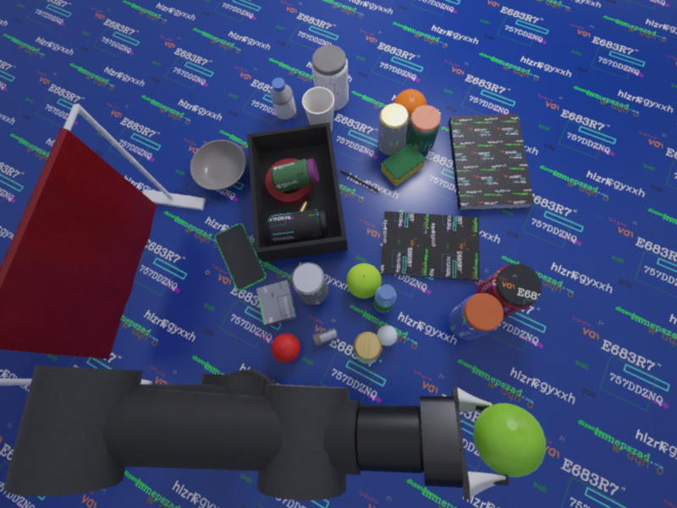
- please estimate depth for the sponge at (403, 164)
- approx. 96.1 cm
- How far away from the viewer does the cup at (319, 103) sit?
- approx. 100.1 cm
- Is the jar at (476, 317) more remote from the camera than the can at (392, 129)?
- no
- Distance of pixel (61, 249) from the lens?
- approx. 66.2 cm
- What's the distance to pixel (41, 256) from the camera position?
- approx. 62.6 cm
- How far does pixel (296, 484) lie from the point of view of this shot?
- approx. 44.9 cm
- Pixel (340, 212) is how far from the camera?
- approx. 89.3 cm
